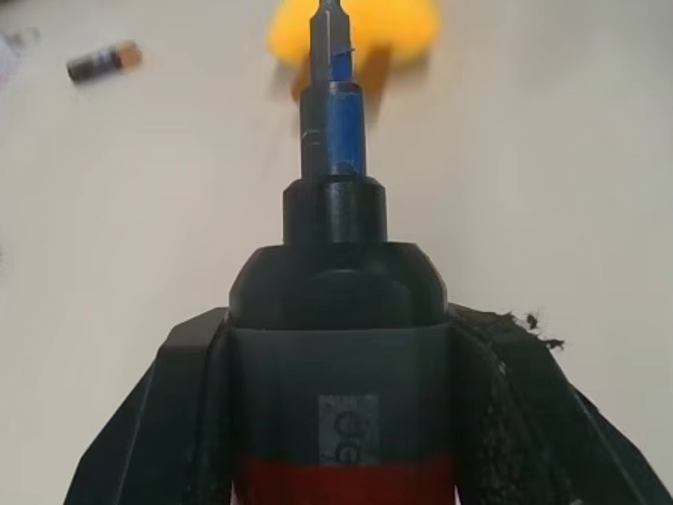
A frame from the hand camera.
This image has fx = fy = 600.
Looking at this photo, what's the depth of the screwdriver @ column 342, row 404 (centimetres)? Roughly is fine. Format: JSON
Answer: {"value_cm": 8}
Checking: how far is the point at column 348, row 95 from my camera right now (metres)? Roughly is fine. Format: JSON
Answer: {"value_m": 0.10}
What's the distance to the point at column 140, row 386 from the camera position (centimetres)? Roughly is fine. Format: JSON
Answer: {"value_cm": 7}
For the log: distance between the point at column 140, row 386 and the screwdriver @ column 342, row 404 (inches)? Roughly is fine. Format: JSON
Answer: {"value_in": 1}
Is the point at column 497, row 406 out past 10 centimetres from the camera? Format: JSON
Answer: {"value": false}
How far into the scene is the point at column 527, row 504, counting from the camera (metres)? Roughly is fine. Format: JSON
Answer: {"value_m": 0.07}
